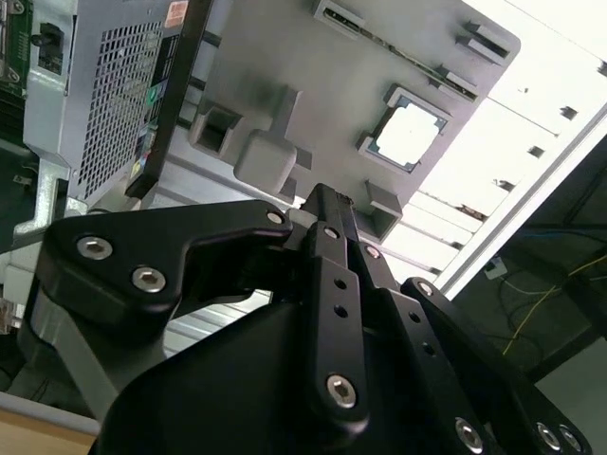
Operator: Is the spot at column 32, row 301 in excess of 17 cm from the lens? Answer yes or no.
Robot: No.
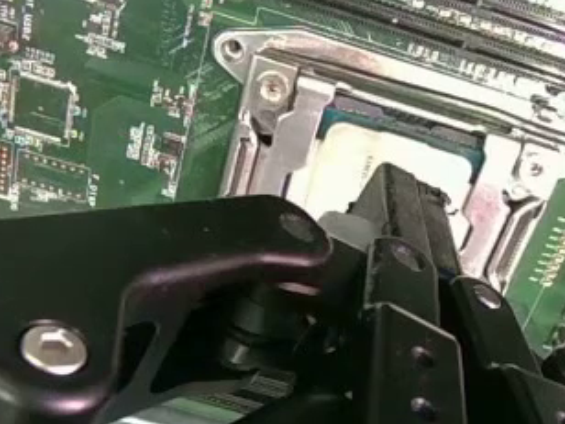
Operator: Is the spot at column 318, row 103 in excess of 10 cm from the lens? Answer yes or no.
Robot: Yes.
